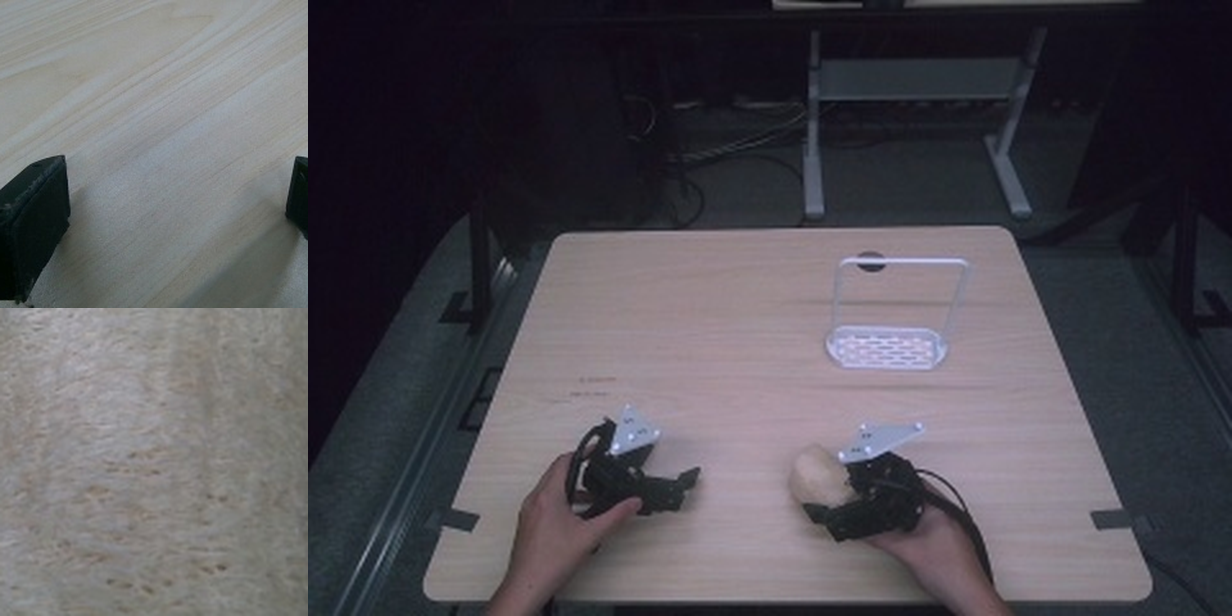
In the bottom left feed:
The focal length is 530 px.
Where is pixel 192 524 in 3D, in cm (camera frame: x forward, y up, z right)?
(5.6, -0.6, 0.4)

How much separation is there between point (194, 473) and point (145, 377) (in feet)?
0.04

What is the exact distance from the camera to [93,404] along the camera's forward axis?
62 mm

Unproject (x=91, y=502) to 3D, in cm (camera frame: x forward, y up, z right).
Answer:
(5.6, -0.4, -0.7)

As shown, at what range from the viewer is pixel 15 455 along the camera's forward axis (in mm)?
61

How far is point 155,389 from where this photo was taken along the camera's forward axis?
0.06m

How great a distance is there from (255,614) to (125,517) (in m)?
0.02

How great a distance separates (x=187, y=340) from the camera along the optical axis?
2.61 inches

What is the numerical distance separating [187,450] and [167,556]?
12mm

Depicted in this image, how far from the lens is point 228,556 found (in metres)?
0.06

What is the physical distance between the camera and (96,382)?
6.3 centimetres

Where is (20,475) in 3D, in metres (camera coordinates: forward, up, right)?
(0.060, -0.002, -0.015)

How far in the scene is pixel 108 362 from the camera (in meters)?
0.06

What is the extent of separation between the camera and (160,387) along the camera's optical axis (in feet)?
0.20

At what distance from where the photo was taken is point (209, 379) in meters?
0.07

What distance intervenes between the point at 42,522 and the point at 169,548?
14 mm
